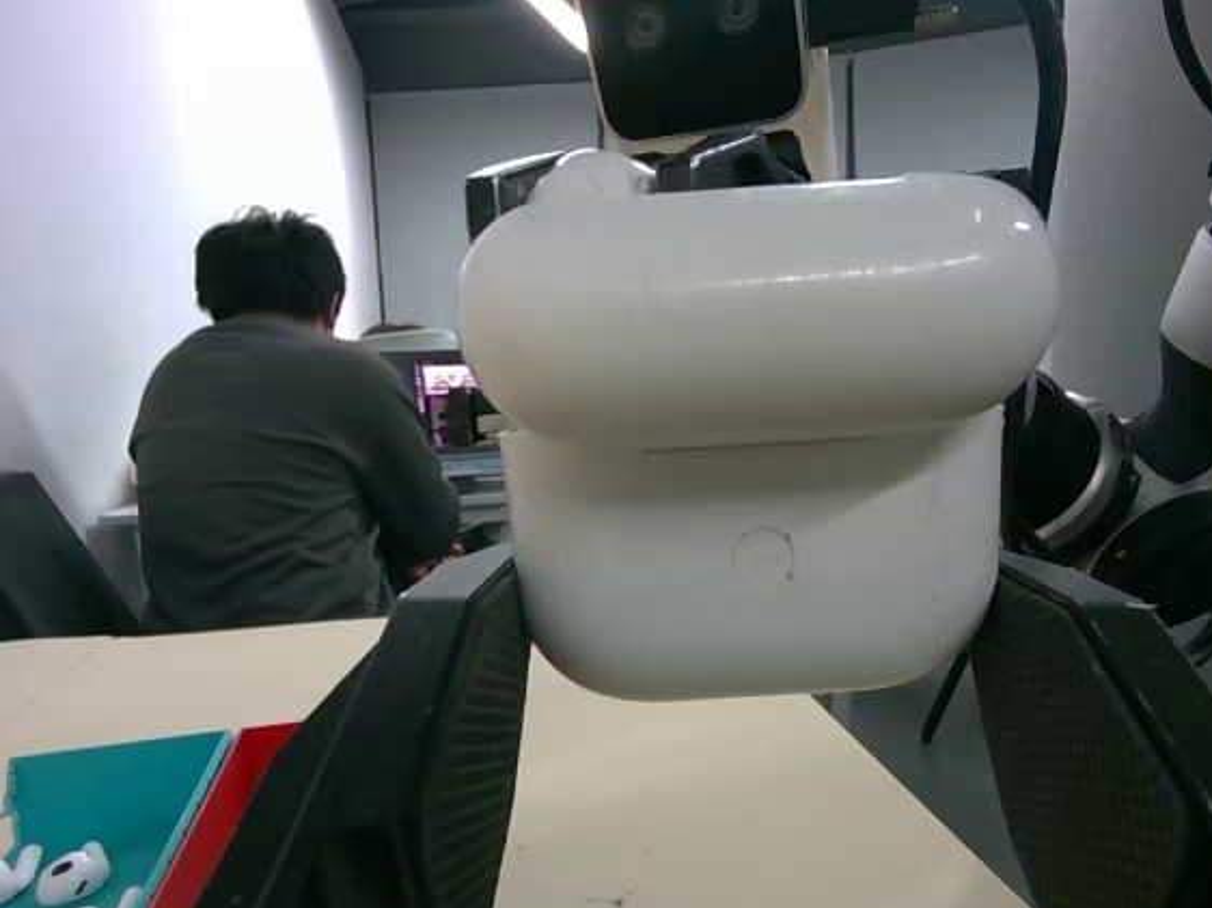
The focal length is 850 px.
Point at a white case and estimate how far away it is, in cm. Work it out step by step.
Pixel: (758, 538)
Edges: (757, 191), (760, 694)
Size in pixels = √((760 - 757)² + (694 - 191)²) = 503 px
True size ≈ 4.9 cm
Distance from the camera = focal length × true size / size in pixels = 850 × 4.9 / 503 = 8.3 cm
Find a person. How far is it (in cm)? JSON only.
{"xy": [281, 471], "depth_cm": 105.2}
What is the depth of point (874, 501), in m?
0.083
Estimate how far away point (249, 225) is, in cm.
108.9
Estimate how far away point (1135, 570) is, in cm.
31.0
